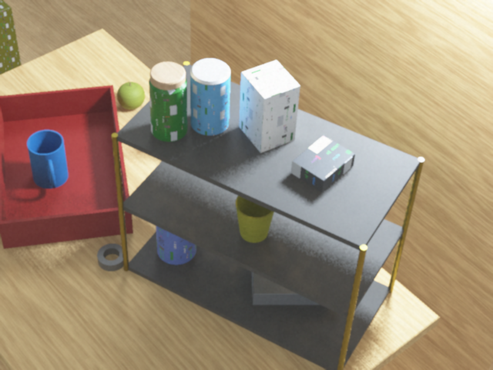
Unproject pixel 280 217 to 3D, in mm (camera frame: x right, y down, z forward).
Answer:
(61, 60, 1767)

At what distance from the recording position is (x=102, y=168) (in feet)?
6.873

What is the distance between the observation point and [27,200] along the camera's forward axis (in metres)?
2.024

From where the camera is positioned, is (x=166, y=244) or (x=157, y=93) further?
(x=166, y=244)

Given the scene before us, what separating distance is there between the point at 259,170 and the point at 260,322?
359mm

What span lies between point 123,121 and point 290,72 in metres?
0.453

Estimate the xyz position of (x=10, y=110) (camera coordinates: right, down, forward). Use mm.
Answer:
(-529, -167, 2164)

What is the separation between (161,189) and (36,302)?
328 millimetres

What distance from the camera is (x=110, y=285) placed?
74.10 inches

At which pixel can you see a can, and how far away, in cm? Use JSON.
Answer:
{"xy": [209, 96], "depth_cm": 158.3}

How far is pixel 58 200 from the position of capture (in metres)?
2.026

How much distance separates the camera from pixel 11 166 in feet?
6.852

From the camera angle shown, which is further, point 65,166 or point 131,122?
point 65,166

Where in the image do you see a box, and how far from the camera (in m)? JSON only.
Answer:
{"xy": [323, 163], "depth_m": 1.576}

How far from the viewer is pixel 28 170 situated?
6.832 feet

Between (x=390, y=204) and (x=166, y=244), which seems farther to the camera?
(x=166, y=244)

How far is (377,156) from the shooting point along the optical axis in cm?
163.3

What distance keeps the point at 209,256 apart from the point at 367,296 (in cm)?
32.3

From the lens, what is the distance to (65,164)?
2036 millimetres
